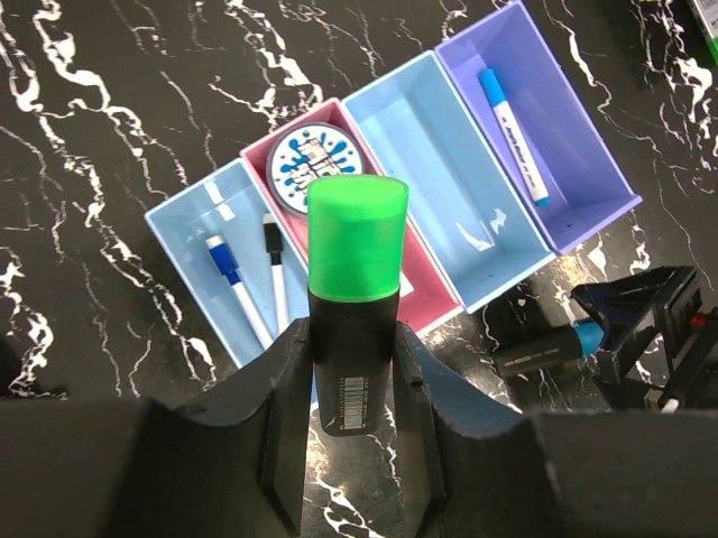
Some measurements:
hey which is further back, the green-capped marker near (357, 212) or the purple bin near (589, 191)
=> the purple bin
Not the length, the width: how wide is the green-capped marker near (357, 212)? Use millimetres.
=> 25 mm
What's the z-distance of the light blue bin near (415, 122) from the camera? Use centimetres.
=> 36.4 cm
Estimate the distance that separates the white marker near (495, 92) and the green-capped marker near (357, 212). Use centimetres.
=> 31.3 cm
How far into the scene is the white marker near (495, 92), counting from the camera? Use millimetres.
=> 361 mm
